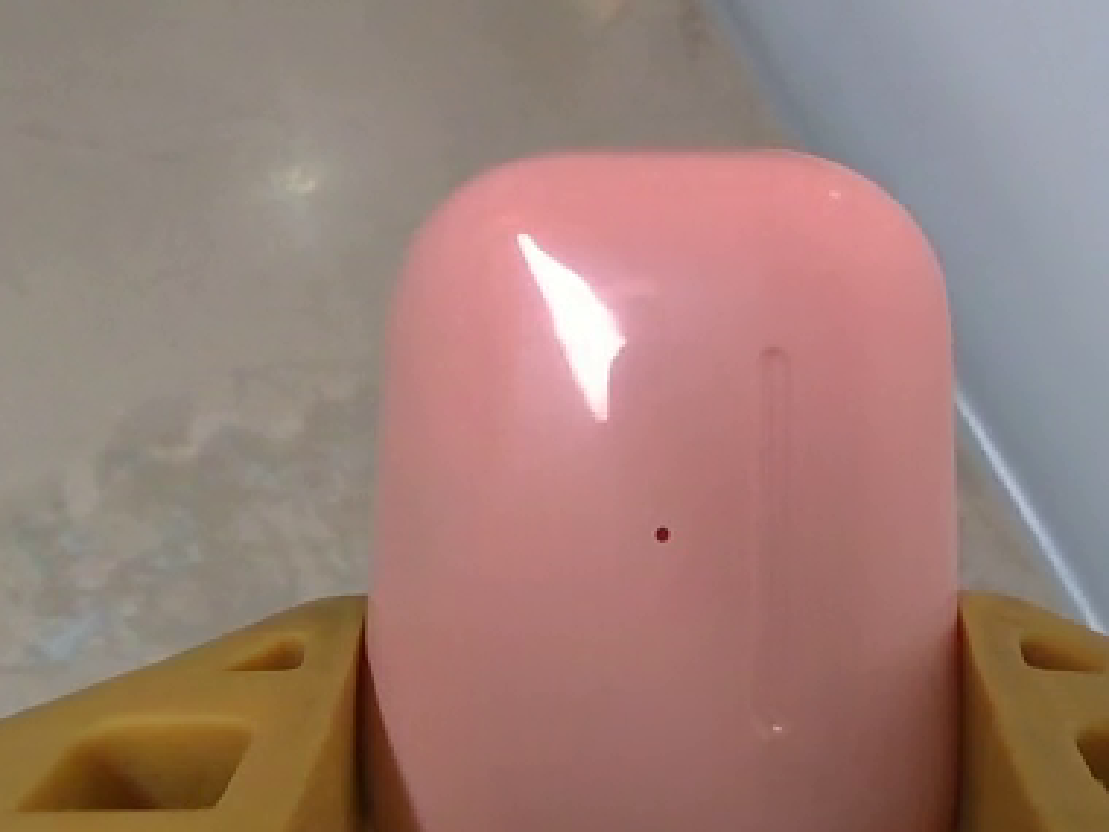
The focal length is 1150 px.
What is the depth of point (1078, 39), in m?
0.604
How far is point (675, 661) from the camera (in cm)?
7.6
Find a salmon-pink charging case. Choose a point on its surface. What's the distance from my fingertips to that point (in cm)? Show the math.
Where the fingertips would meet: at (681, 682), depth ≈ 9.4 cm
Salmon-pink charging case: at (661, 614), depth ≈ 7.6 cm
Forward = object depth − fingertip depth = 7.6 − 9.4 = -1.8 cm
Right of the fingertips ≈ -0.2 cm
Down from the fingertips ≈ -1.1 cm
Total distance = √(forward² + right² + down²) = √((-1.8)² + (-0.2)² + (-1.1)²) = 2.1 cm
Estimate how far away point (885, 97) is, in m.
0.699
